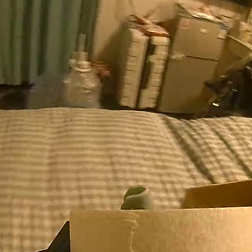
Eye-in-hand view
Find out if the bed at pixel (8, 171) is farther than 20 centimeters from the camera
yes
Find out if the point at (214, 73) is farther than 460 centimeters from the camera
no
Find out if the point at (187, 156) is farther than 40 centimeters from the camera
yes
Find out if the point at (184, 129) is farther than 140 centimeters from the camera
no
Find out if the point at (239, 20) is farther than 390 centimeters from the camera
no
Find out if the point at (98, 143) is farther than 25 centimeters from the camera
yes
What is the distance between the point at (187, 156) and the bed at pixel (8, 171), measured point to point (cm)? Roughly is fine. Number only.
40
